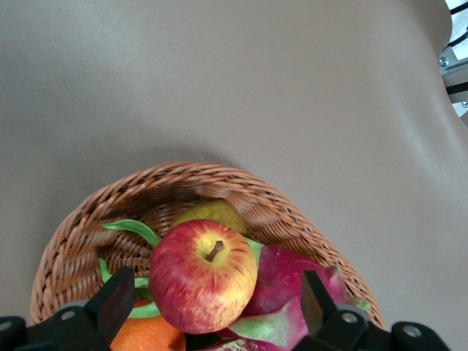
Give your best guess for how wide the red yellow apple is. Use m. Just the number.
0.067

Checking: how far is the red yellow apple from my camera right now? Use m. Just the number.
0.165

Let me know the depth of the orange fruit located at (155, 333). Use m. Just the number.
0.207

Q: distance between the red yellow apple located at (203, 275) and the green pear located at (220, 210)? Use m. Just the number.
0.085

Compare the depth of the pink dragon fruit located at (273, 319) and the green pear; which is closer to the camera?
pink dragon fruit

